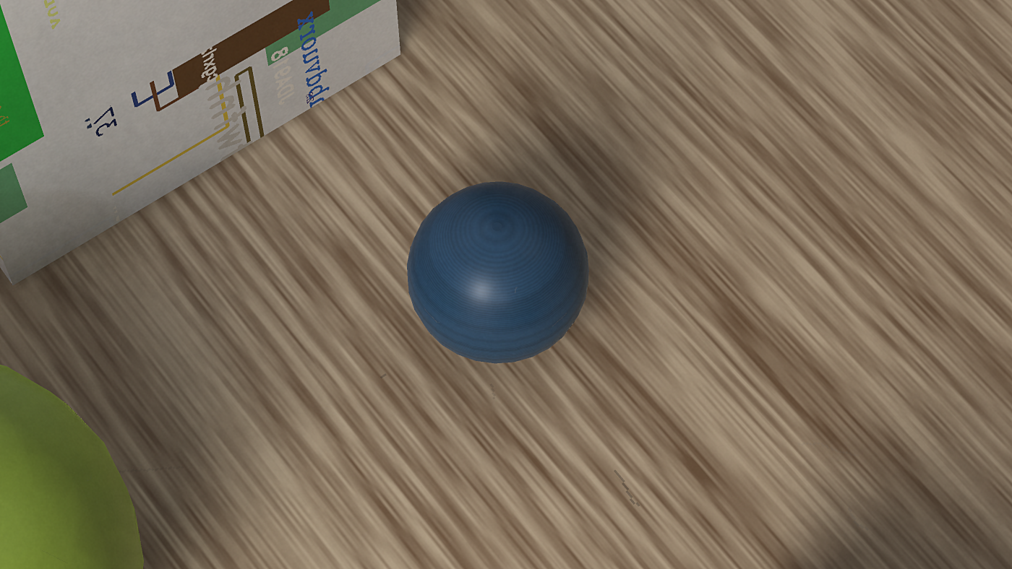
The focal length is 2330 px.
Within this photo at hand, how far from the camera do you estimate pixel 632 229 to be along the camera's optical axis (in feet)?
1.490

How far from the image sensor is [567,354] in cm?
44.1

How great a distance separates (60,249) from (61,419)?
0.256ft

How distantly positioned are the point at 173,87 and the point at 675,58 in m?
0.105

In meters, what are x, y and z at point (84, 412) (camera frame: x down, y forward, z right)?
(0.024, 0.436, -0.079)

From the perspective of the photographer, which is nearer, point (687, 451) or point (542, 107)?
point (687, 451)

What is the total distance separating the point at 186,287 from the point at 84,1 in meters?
0.072

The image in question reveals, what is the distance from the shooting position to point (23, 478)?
1.188ft

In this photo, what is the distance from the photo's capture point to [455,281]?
41.5 centimetres

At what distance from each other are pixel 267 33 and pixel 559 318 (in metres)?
0.078

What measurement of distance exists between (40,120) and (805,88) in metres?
0.154

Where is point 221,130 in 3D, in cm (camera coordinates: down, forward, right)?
(-3.0, 45.3, -5.5)

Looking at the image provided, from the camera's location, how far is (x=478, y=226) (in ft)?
1.365

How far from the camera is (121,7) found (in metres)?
0.404

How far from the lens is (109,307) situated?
447mm

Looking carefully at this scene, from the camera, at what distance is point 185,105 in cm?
43.9

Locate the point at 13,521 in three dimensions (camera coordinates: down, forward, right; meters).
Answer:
(0.036, 0.358, -0.076)

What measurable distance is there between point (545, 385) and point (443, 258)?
0.120 ft

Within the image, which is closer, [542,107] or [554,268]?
[554,268]

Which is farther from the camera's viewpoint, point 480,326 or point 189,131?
point 189,131

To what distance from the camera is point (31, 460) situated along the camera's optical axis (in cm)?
36.5
